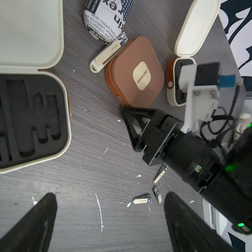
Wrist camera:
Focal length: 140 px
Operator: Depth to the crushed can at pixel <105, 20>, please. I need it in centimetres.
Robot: Roughly 19.0 cm from the viewpoint.
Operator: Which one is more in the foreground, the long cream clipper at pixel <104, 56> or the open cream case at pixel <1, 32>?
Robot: The open cream case is closer.
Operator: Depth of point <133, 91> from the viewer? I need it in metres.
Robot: 0.247 m, roughly.
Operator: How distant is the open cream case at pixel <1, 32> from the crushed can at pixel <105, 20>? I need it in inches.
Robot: Close to 5.0 in.
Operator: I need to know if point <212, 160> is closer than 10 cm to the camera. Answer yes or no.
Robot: No
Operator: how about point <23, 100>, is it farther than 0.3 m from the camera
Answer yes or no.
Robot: No
